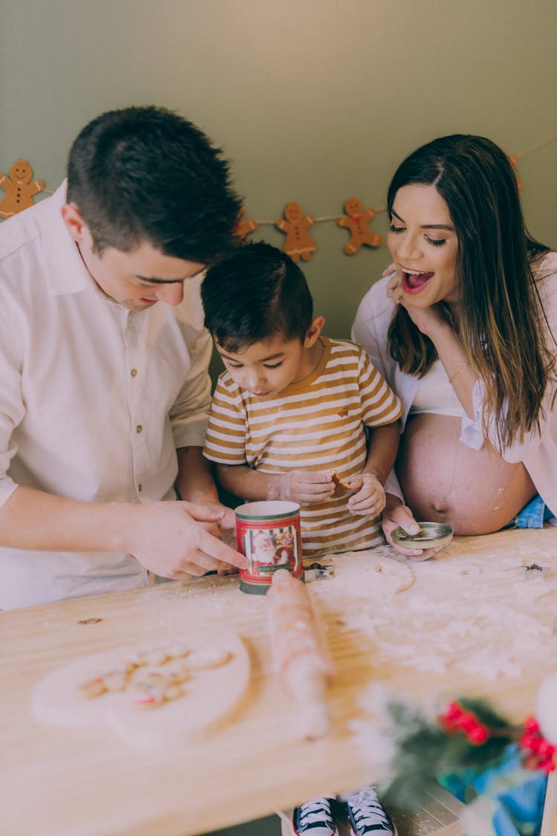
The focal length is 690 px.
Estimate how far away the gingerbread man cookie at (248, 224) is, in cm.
174.6
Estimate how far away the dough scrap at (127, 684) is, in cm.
81.6
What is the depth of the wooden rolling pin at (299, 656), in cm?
82.8
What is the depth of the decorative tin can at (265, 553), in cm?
113.8
